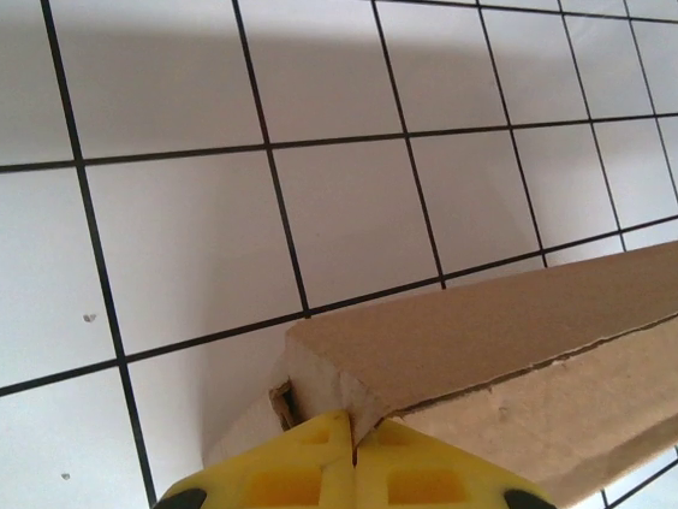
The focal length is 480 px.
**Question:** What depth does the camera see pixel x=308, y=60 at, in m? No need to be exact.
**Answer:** 0.30

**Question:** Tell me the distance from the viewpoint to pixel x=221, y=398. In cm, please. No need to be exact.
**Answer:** 25

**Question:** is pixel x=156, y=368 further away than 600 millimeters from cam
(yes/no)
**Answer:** No.

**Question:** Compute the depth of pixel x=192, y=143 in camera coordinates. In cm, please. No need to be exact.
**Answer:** 26

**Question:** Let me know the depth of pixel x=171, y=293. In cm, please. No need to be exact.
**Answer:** 24

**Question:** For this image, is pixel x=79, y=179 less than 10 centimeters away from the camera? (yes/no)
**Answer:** No.

